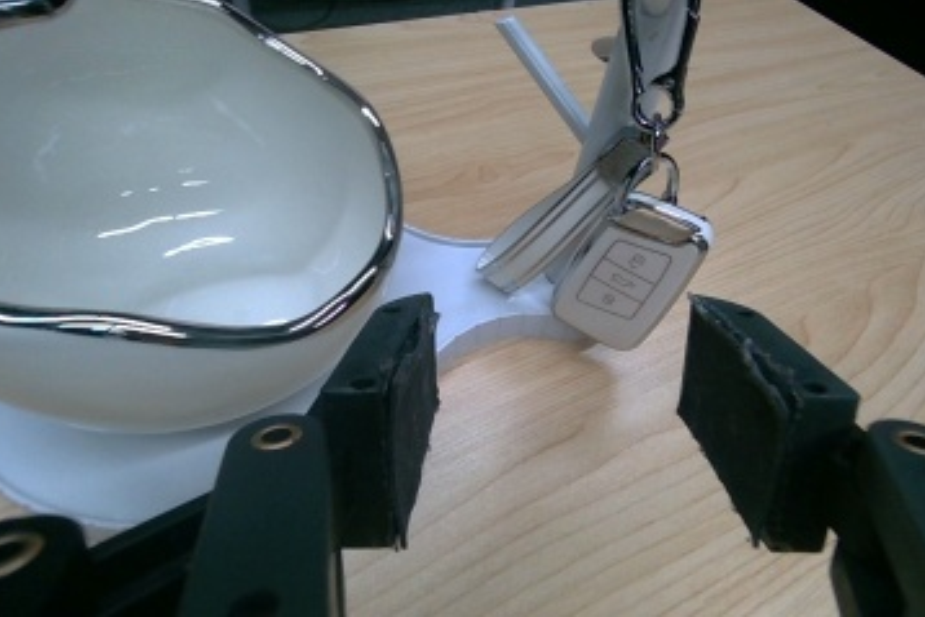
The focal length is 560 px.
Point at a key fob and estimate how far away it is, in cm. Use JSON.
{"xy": [626, 280], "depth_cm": 20.2}
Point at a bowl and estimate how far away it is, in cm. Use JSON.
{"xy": [182, 225], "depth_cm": 20.7}
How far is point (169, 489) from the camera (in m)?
0.174
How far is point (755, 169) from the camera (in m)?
0.351
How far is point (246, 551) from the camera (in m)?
0.051
